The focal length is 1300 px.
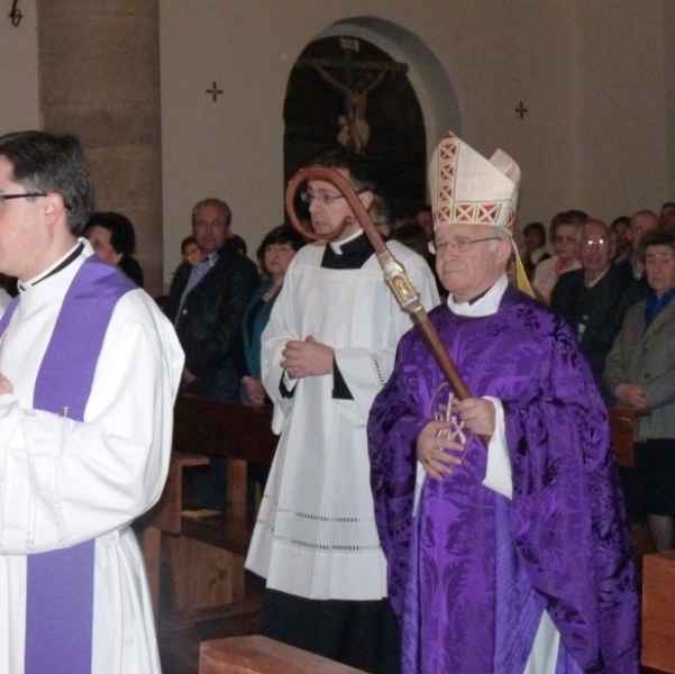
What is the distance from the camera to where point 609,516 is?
3627mm

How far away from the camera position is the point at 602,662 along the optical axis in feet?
11.7

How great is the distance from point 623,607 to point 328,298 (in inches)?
68.5

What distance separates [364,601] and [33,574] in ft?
7.03

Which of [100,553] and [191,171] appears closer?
[100,553]

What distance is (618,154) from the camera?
1493cm

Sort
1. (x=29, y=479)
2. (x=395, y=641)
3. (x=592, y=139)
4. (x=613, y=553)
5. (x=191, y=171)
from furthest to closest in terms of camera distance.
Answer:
(x=592, y=139)
(x=191, y=171)
(x=395, y=641)
(x=613, y=553)
(x=29, y=479)

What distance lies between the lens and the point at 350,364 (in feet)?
15.3

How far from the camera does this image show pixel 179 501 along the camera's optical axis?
573 cm

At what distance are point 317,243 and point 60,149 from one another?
232 centimetres

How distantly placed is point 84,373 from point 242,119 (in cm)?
967

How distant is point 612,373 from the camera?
667 cm

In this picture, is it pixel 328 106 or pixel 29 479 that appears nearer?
pixel 29 479

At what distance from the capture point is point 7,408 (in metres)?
2.74

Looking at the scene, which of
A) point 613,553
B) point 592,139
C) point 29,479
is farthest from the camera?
point 592,139

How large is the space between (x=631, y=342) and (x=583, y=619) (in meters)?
3.27

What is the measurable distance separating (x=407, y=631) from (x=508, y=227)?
123cm

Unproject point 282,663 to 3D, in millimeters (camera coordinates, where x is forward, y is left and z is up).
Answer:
(2168, 92, -544)

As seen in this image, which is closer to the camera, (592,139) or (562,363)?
(562,363)

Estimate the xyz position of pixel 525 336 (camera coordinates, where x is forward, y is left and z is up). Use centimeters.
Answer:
(369, -53, 0)

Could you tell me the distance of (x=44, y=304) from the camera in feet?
9.78

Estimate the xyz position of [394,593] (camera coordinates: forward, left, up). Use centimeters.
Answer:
(388, -17, -77)

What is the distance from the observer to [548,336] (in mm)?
3672
